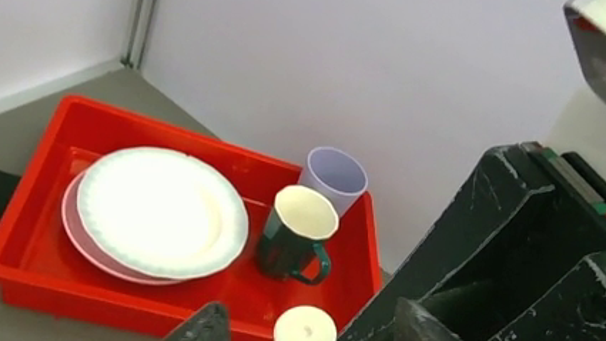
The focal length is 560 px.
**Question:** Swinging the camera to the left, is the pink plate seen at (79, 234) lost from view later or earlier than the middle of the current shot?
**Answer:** Later

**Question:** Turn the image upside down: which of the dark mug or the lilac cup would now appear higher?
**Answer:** The dark mug

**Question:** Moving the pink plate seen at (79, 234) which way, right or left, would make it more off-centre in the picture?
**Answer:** Left

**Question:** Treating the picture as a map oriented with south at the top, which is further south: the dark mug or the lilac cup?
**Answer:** The lilac cup

